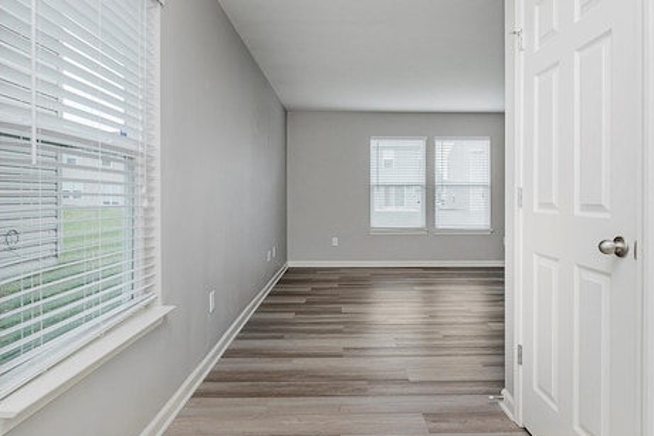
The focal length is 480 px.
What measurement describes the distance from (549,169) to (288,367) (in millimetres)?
2061

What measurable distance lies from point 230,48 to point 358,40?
42.7 inches

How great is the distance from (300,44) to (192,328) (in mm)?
2576

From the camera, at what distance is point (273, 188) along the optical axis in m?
6.14

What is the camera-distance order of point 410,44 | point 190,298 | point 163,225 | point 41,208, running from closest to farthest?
point 41,208 → point 163,225 → point 190,298 → point 410,44

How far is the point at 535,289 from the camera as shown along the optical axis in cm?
211

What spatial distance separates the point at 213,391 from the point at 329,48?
2.95 m

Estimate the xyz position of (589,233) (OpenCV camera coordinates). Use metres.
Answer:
(0.92, 0.05, 1.64)

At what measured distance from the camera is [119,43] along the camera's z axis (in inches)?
74.4

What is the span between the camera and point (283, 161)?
7.03m

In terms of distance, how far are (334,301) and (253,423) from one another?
2785 mm

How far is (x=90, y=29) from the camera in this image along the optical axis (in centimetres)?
167

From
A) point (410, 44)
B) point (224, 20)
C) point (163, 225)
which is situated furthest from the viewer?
point (410, 44)

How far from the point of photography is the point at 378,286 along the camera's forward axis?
19.6ft

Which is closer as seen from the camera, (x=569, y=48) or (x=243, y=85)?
(x=569, y=48)

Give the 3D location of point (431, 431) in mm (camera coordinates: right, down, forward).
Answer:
(495, 992, 2291)

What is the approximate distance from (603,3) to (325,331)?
10.3 feet

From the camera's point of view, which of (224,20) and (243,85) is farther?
(243,85)

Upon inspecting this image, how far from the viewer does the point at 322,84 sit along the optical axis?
18.5 ft

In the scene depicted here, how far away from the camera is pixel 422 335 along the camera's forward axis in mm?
3835

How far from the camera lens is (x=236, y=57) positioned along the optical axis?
3820 millimetres

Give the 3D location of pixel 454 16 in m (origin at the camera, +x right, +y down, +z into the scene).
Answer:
(0.93, -1.47, 3.38)
